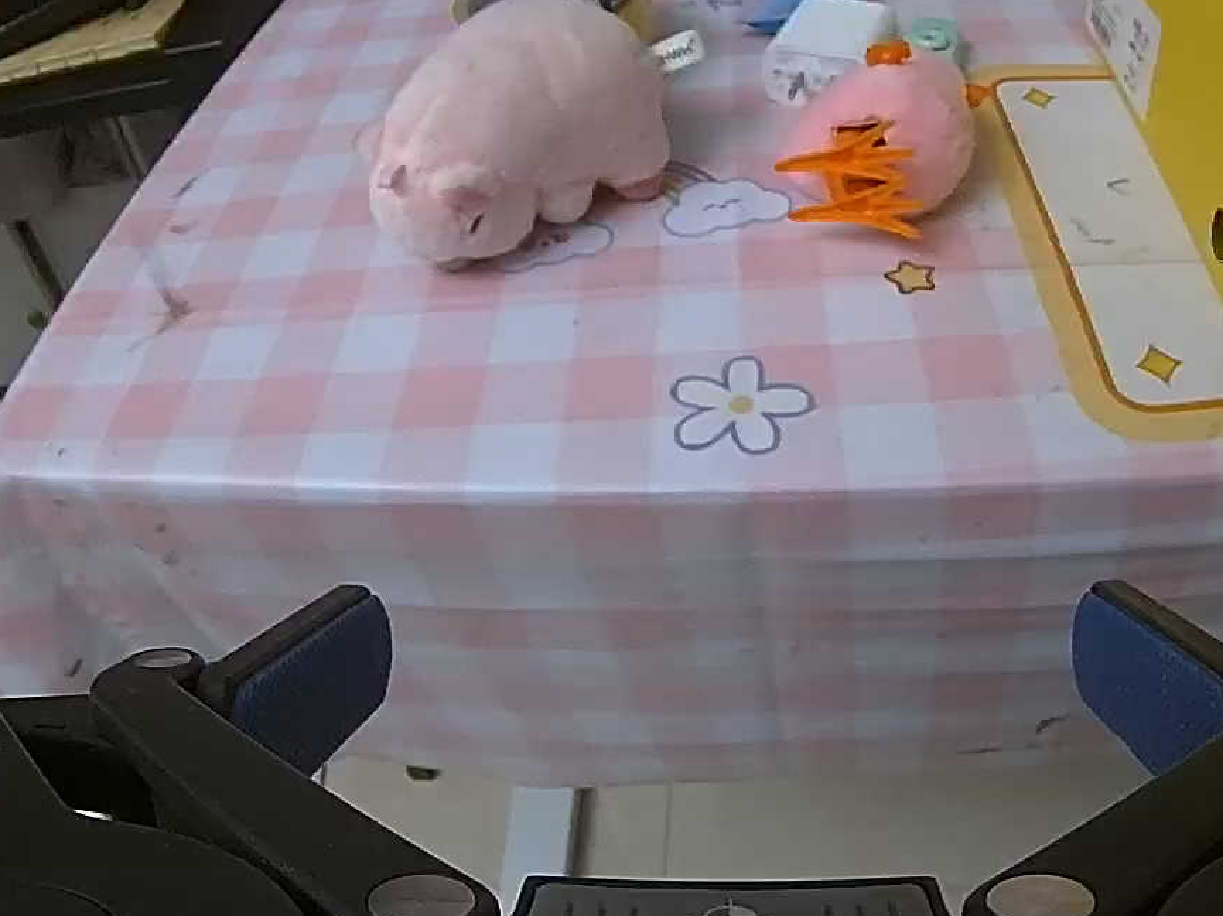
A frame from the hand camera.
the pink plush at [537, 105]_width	7 centimeters
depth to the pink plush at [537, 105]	31 centimeters
